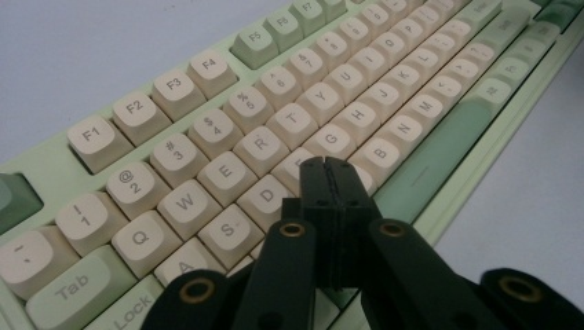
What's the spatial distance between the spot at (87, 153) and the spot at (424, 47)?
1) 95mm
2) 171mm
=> 2
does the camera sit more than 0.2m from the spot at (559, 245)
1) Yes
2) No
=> 2
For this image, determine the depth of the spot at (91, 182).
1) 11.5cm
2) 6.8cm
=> 1
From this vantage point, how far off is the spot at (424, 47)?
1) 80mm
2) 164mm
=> 2
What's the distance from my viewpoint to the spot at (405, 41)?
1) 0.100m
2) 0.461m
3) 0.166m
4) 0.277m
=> 3
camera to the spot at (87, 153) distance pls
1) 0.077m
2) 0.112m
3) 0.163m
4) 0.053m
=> 2
